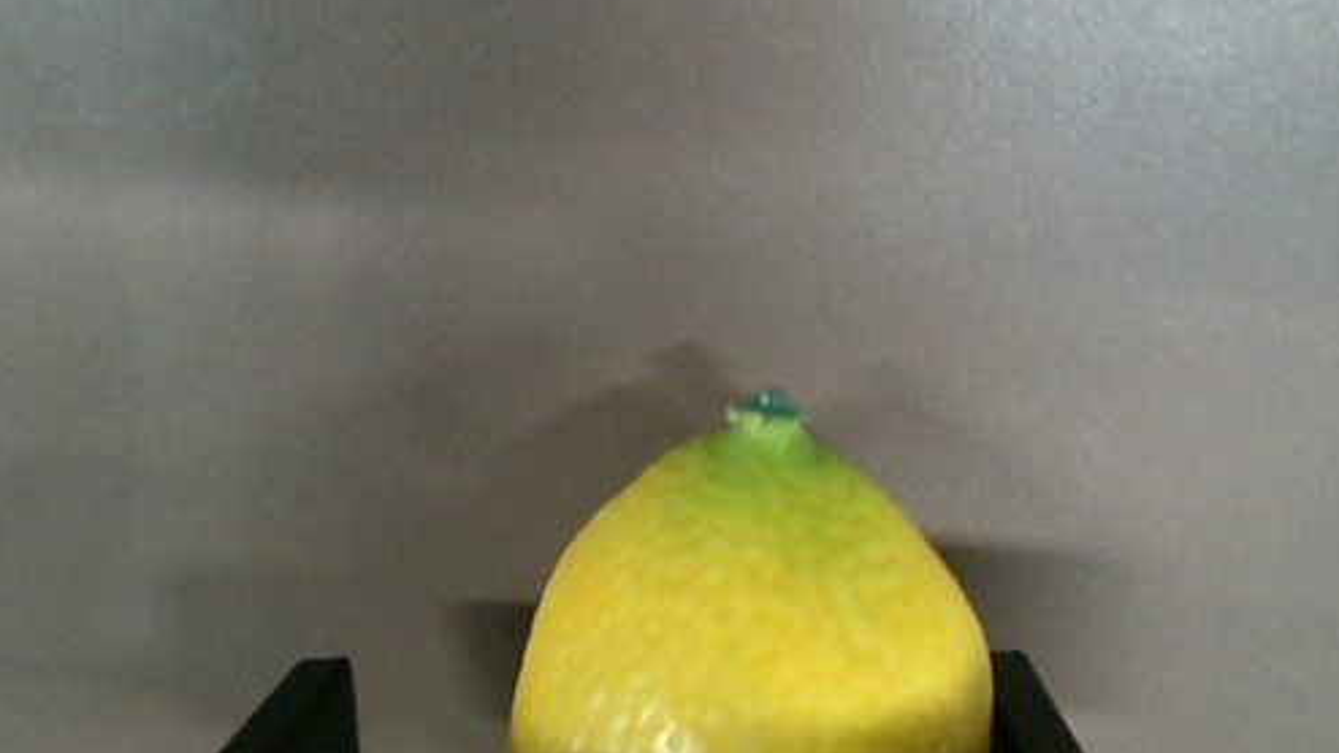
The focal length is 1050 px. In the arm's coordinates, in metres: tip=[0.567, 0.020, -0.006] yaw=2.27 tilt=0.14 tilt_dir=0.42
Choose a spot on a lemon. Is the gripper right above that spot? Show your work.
Lemon: at (752, 692)
Spot straight below the gripper: (666, 667)
Error right in the picture ≈ 0.015 m
Error up in the picture ≈ 0.030 m (as if seen from straight overhead; perspective puts the point's pixel below the landing spot)
Picture right, in the arm's axes = (cos(yaw), sin(yaw)) = (cos(2.27), sin(2.27)) = (-0.644, 0.765)
Picture up, in the arm's axes = (-sin(yaw), cos(yaw)) = (-0.765, -0.644)
Move = error right × picture right + error up × picture up = 0.015 × (-0.644, 0.765) + 0.030 × (-0.765, -0.644) = (-0.033, -0.008) m
Goal = tip + move = (0.567, 0.020) + (-0.033, -0.008) = (0.534, 0.012) m
Length of the move = √((-0.033)² + (-0.008)²) = 0.034 m
Lined up (within 0.02 m)? 0.034 ≥ 0.02, so no
